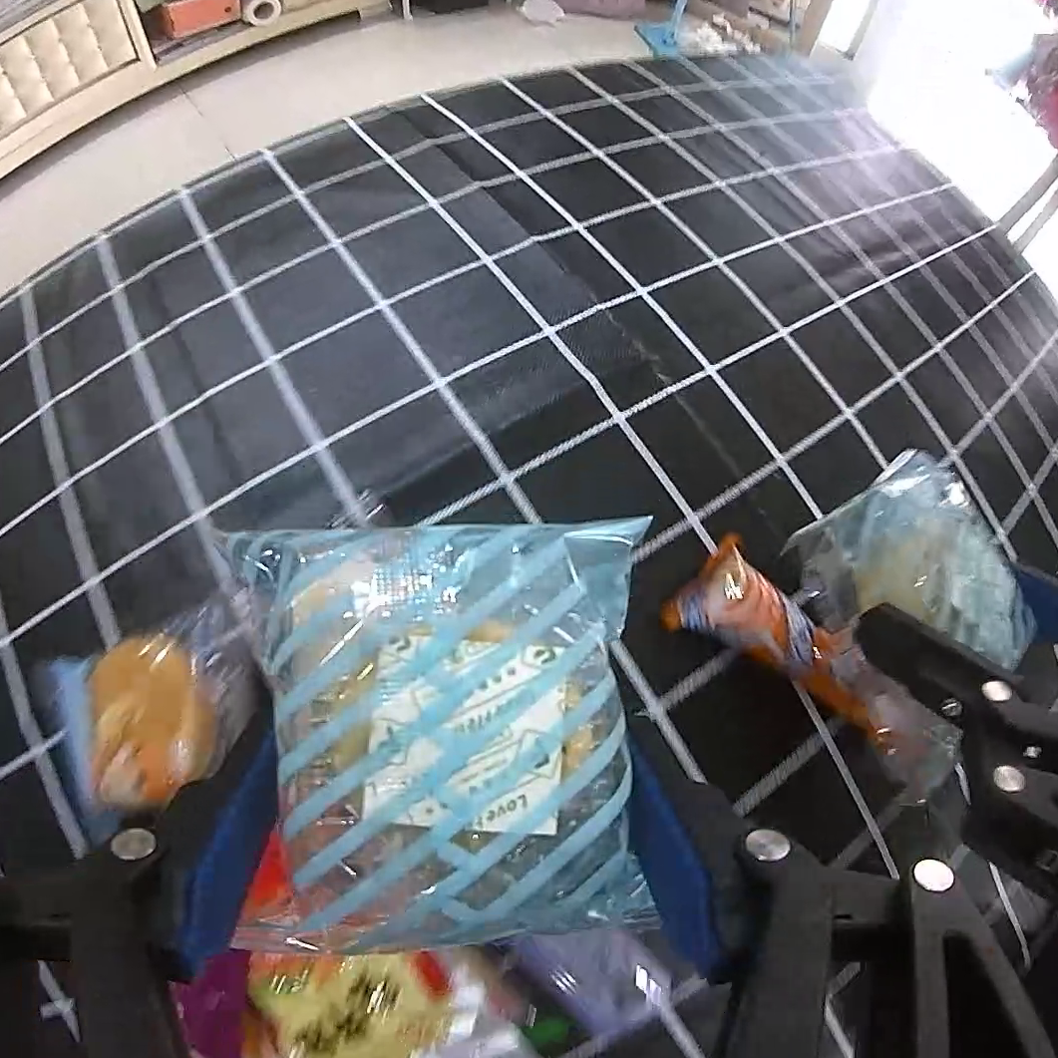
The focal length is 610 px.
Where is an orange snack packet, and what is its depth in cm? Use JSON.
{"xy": [777, 637], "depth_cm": 17.0}
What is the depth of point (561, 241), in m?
0.234
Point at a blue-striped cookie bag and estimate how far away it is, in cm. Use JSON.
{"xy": [448, 742], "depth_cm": 8.8}
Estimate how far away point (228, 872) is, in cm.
7.4
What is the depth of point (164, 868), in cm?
6.6
